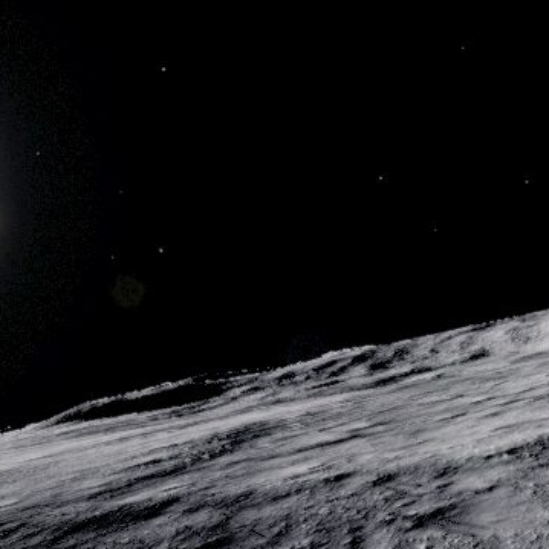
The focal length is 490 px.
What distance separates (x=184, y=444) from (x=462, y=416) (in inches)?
458

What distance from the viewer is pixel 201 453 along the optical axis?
1734 cm

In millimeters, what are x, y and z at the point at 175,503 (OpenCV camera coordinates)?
(-2336, 5446, 10716)

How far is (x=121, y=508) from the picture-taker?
36.4ft

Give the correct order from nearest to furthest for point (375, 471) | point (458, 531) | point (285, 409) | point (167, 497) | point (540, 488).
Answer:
1. point (458, 531)
2. point (540, 488)
3. point (375, 471)
4. point (167, 497)
5. point (285, 409)

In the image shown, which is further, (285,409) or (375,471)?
(285,409)

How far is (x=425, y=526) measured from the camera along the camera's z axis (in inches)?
300

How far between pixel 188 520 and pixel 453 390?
1552 cm

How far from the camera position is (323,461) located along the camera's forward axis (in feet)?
40.0

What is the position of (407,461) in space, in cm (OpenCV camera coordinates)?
(275, 408, 1055)

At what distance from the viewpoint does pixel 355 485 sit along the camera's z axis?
385 inches

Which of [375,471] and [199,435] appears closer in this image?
[375,471]

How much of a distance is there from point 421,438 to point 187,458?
840 centimetres

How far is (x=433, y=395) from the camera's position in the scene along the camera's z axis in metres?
21.7

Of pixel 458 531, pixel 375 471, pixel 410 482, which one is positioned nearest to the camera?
pixel 458 531

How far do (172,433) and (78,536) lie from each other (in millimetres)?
18856

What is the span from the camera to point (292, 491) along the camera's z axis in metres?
10.1

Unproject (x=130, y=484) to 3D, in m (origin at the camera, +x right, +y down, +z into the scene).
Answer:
(-4.42, 6.54, 13.95)

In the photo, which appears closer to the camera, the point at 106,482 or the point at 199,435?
the point at 106,482

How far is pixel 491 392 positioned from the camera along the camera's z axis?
18647mm

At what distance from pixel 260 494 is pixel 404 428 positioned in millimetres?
5698

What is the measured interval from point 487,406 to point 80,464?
54.3 feet

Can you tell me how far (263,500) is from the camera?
9927 mm
